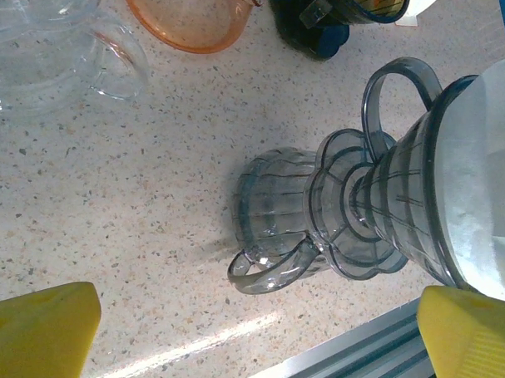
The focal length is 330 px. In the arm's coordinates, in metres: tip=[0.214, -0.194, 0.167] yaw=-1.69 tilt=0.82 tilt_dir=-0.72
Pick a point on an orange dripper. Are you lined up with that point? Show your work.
Orange dripper: at (190, 18)
Spot straight below the gripper: (143, 265)
Gap right in the picture ≈ 0.025 m
Gap up in the picture ≈ 0.201 m
Picture right, in the arm's axes = (cos(yaw), sin(yaw)) = (cos(-1.69), sin(-1.69)) = (-0.119, -0.993)
Picture up, in the arm's axes = (-sin(yaw), cos(yaw)) = (0.993, -0.119)
Move = gap right × picture right + gap up × picture up = 0.025 × (-0.119, -0.993) + 0.201 × (0.993, -0.119) = (0.197, -0.049) m
Goal = tip + move = (0.214, -0.194) + (0.197, -0.049) = (0.411, -0.243) m
Distance to move = √(0.197² + (-0.049)²) = 0.203 m
Lined up (within 0.02 m)? 0.203 ≥ 0.02, so no
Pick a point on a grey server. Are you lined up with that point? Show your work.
Grey server: at (274, 203)
Spot straight below the gripper: (143, 265)
Gap right in the picture ≈ 0.073 m
Gap up in the picture ≈ 0.042 m
Picture right, in the arm's axes = (cos(yaw), sin(yaw)) = (cos(-1.69), sin(-1.69)) = (-0.119, -0.993)
Picture up, in the arm's axes = (-sin(yaw), cos(yaw)) = (0.993, -0.119)
Move = gap right × picture right + gap up × picture up = 0.073 × (-0.119, -0.993) + 0.042 × (0.993, -0.119) = (0.033, -0.077) m
Goal = tip + move = (0.214, -0.194) + (0.033, -0.077) = (0.247, -0.271) m
Distance to move = √(0.033² + (-0.077)²) = 0.084 m
Lined up (within 0.02 m)? 0.084 ≥ 0.02, so no
